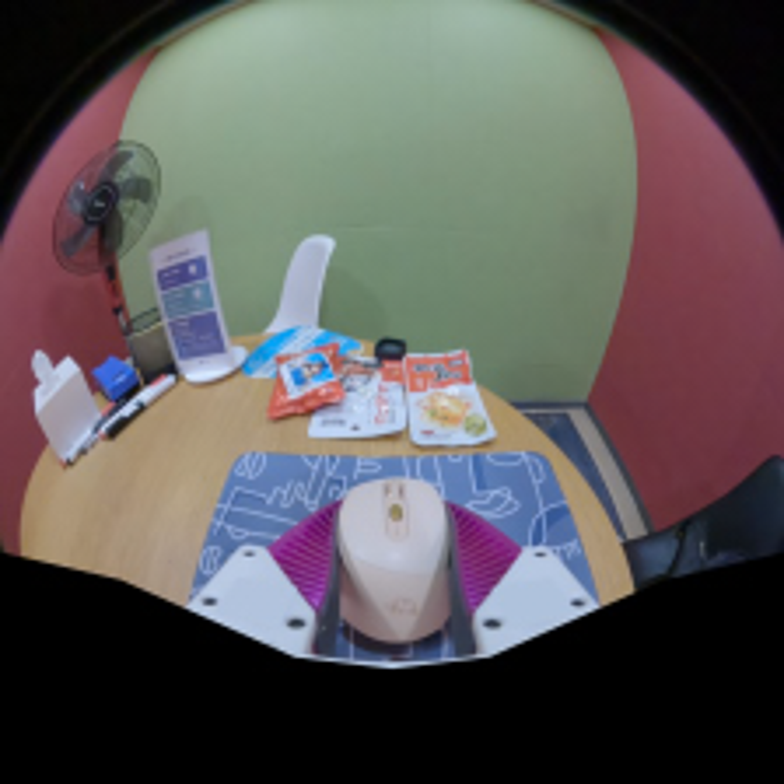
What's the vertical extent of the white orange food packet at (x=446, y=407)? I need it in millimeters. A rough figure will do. Its top is 19 millimeters up.
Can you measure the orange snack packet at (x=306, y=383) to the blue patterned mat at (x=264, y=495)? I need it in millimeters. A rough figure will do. 134 millimeters
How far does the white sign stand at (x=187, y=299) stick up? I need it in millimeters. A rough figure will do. It's 190 millimeters tall.
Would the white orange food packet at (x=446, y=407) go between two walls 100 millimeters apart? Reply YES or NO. YES.
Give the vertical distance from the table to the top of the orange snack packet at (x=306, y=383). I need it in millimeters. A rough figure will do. It reaches 36 millimeters.
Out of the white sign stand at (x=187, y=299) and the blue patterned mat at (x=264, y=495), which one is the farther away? That would be the white sign stand.
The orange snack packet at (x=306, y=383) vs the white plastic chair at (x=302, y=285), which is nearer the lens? The orange snack packet is closer.
